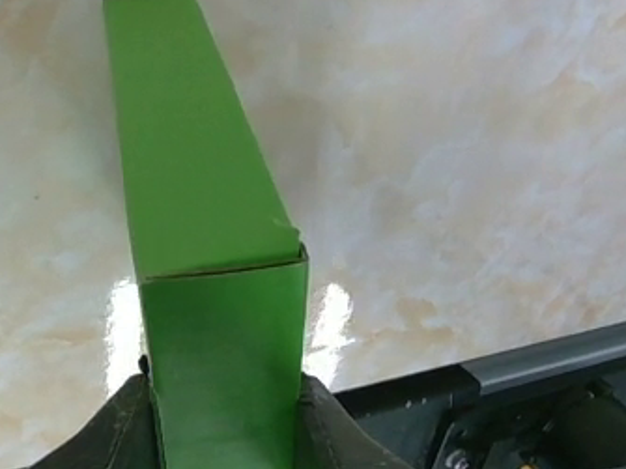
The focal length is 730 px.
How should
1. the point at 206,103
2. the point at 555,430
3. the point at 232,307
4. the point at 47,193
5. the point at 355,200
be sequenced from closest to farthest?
the point at 232,307 < the point at 206,103 < the point at 47,193 < the point at 355,200 < the point at 555,430

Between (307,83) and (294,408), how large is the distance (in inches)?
5.77

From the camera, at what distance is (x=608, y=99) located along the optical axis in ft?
1.09

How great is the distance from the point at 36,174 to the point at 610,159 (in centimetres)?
26.1

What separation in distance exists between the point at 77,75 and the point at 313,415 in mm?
134

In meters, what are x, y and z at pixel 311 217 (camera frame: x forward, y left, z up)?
(0.282, 0.001, 0.006)

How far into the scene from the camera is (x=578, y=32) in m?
0.30

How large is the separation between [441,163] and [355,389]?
5.08 inches

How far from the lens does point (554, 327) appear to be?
0.42 metres

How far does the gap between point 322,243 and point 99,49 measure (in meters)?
0.12

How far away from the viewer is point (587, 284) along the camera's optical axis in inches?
16.11

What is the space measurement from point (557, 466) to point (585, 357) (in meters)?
0.07

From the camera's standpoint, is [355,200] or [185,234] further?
[355,200]

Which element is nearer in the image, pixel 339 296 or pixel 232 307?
pixel 232 307

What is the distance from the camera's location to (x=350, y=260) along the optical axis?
30.6 cm

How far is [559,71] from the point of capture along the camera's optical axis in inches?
12.08

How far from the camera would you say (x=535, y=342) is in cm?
41.8

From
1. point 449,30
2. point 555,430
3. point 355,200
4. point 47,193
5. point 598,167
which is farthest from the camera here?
point 555,430

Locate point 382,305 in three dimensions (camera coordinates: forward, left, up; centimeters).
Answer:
(33.3, -3.0, -3.2)

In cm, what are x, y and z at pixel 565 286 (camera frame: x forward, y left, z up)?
(39.9, -13.1, -2.8)

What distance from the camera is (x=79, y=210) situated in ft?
0.75

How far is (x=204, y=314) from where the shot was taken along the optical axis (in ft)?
0.35

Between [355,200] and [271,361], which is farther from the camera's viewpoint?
[355,200]
